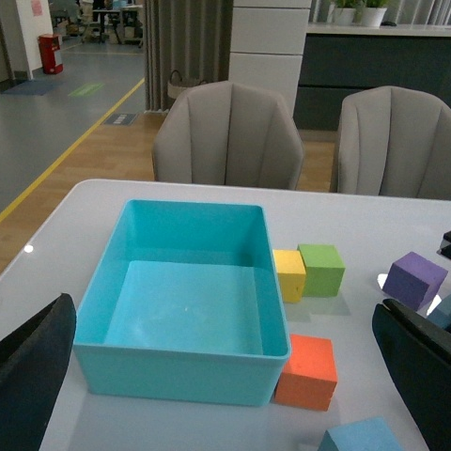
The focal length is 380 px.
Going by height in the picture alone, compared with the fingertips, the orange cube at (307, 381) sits lower.
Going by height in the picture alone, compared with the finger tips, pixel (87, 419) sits lower.
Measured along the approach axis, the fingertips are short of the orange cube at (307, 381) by 8 inches.
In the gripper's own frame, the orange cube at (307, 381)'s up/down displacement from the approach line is 11 inches down.
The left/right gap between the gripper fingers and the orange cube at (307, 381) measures 5 inches right.
